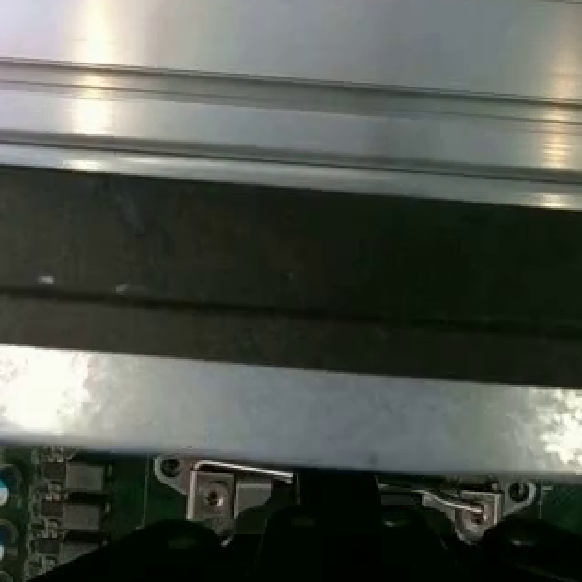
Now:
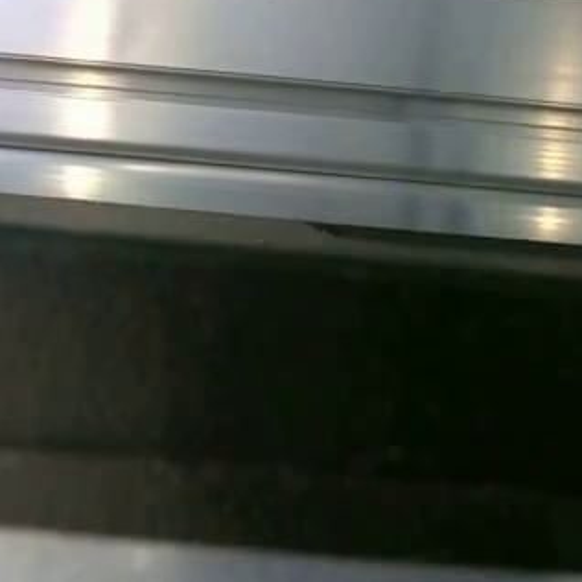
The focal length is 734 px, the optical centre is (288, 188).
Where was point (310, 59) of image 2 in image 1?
[357, 67]
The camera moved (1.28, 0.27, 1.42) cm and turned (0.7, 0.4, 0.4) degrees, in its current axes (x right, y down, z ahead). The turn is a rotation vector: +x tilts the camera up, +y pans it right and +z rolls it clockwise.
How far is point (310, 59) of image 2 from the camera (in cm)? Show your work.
Same point in image 1: (357, 67)
Lens distortion: small
Corrected for the turn = (357, 67) rotated by (-0.7, -0.4, -0.4) degrees = (351, 76)
Disparity in x = 351 - 310 = 41 px
Pixels from centre = 351 - 288 = 63 px
Depth = (focal length * move right - pixels from centre * move ahead) / disparity = (734 * 1.28 - 63 * 1.42) / 41 = (939.52 - 89.46) / 41 = 850.06 / 41 = 20.7 cm
